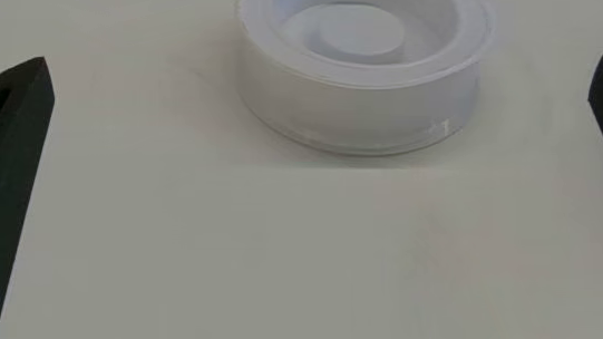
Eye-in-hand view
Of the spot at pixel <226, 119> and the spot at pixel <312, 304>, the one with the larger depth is the spot at pixel <226, 119>.
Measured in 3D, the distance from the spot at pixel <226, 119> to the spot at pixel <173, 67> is 4.2 centimetres.
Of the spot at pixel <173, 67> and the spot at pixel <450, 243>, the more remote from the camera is the spot at pixel <173, 67>.
